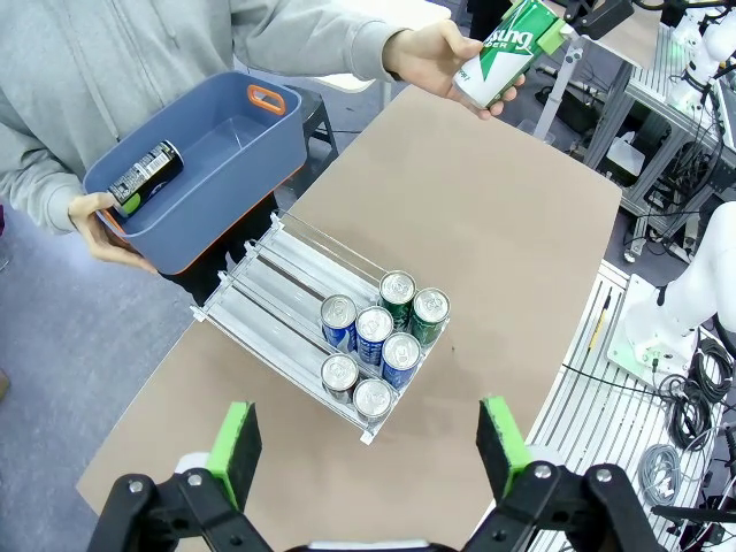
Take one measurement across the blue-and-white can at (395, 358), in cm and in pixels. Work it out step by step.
Real size ≈ 4.9 cm
Endpoints: (382, 354), (416, 366)
Size in the image = √((416 − 382)² + (366 − 354)²) = 36 px
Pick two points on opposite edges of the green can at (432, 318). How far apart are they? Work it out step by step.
Real size ≈ 4.8 cm
Endpoints: (411, 315), (445, 320)
Size in the image = √((445 − 411)² + (320 − 315)²) = 34 px
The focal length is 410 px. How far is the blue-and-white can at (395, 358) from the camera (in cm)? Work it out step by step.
Depth = focal length × real size / size in the image = 410 × 4.9 / 36 = 55.8 cm
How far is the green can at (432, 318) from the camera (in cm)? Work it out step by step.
Depth = focal length × real size / size in the image = 410 × 4.8 / 34 = 57.9 cm
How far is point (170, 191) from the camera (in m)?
0.55
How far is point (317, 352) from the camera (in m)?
0.68
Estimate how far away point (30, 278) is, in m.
1.69
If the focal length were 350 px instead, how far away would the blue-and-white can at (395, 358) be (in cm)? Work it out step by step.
Depth = focal length × real size / size in the image = 350 × 4.9 / 36 = 47.6 cm
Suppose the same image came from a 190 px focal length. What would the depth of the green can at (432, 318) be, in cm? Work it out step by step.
Depth = focal length × real size / size in the image = 190 × 4.8 / 34 = 26.8 cm
